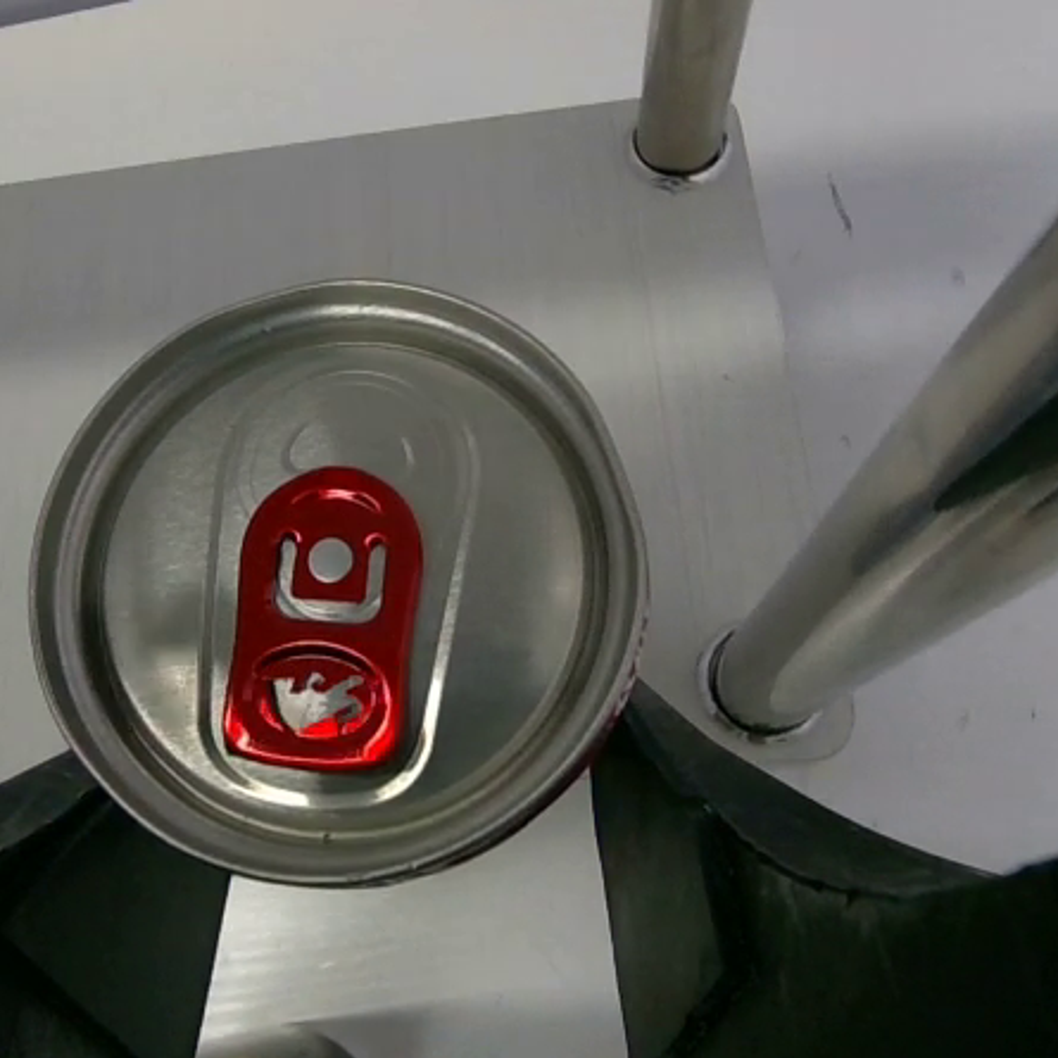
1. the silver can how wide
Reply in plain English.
Measured across, the silver can comes to 53 mm.
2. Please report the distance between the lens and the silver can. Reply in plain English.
The distance between the lens and the silver can is 80 mm.
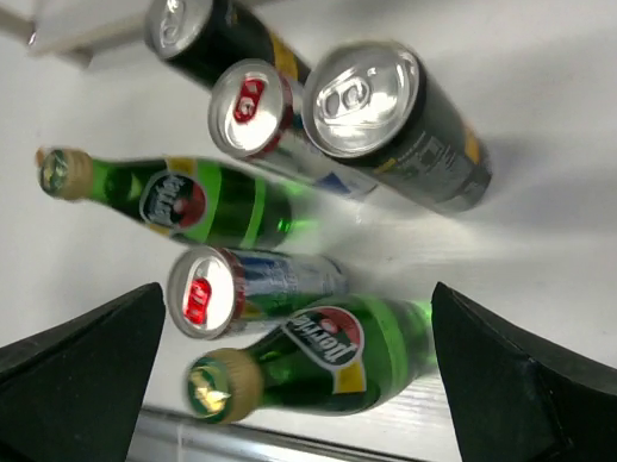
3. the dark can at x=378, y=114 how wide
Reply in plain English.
Measured across, the dark can at x=378, y=114 comes to 49 mm.
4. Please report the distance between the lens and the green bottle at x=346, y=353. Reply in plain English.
The distance between the lens and the green bottle at x=346, y=353 is 222 mm.
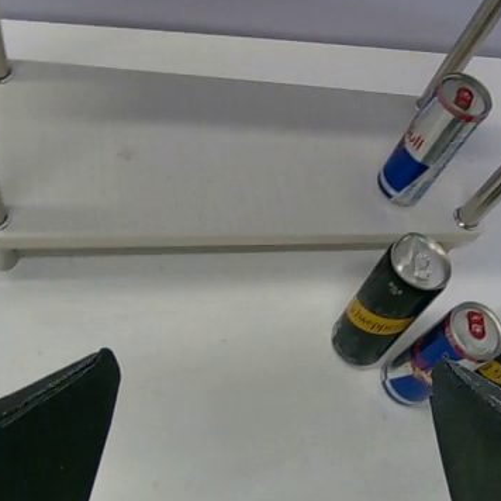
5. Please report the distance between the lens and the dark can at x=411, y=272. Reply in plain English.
The distance between the lens and the dark can at x=411, y=272 is 436 mm.
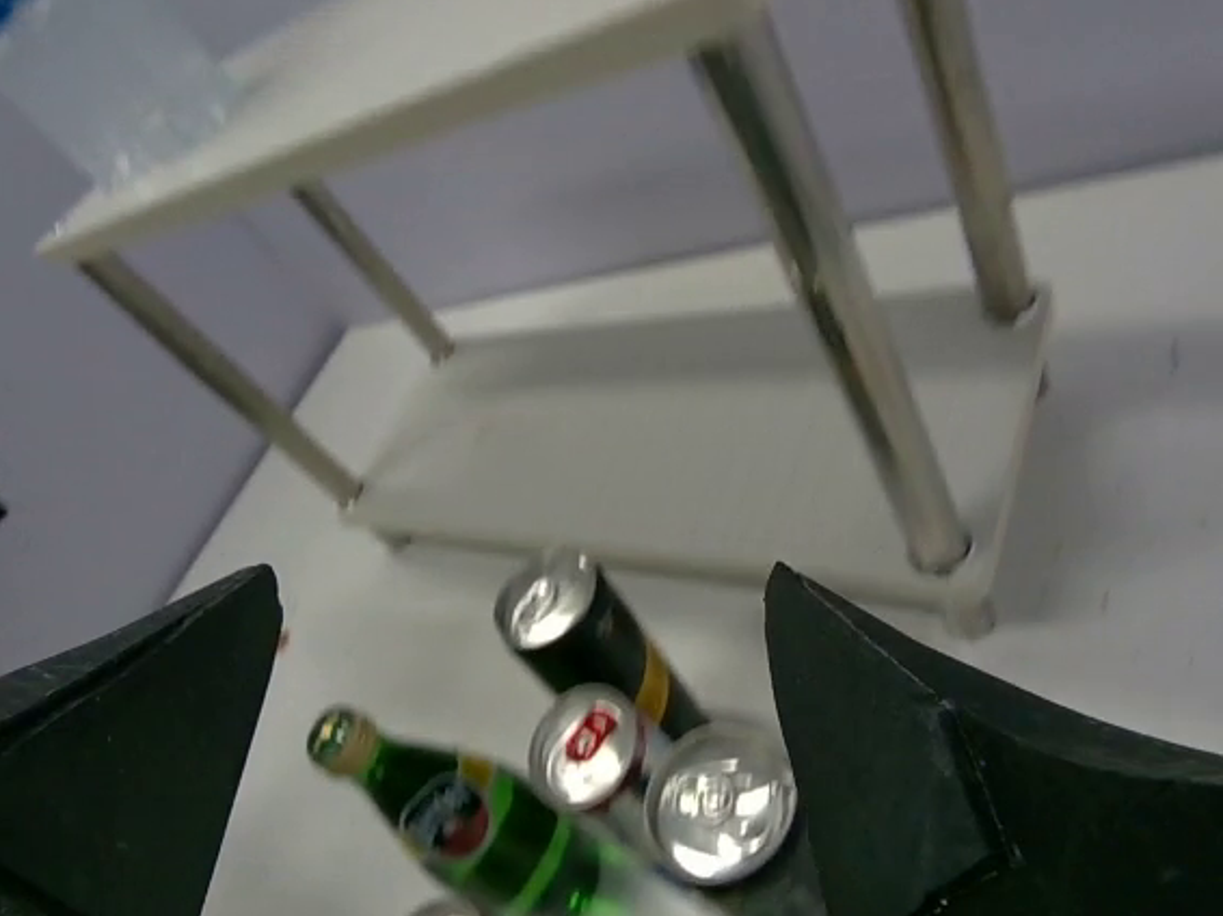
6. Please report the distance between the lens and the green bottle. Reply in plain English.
The distance between the lens and the green bottle is 381 mm.
